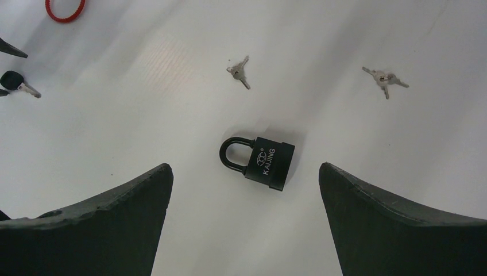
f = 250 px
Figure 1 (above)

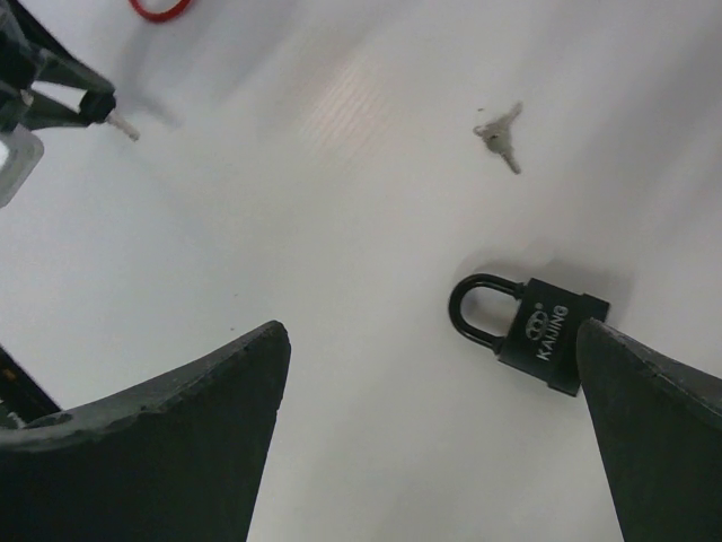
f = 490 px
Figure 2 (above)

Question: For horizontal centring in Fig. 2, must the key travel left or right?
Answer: Left.

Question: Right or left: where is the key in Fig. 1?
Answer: Left.

